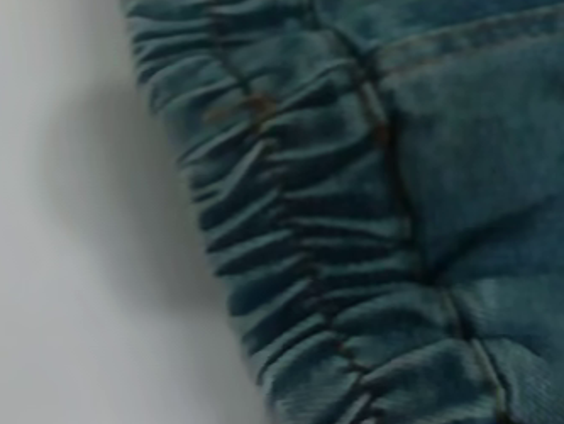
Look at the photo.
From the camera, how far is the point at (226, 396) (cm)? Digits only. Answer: 21.8
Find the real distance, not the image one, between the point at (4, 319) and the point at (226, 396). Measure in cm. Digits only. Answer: 5.0
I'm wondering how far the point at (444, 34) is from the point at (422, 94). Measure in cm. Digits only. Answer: 1.5
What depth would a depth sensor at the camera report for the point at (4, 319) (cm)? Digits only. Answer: 22.1
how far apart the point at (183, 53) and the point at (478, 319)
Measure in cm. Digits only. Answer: 8.6
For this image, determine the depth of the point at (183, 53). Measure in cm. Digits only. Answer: 22.8
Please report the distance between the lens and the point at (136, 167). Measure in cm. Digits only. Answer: 23.3
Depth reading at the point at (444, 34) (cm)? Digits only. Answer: 22.1
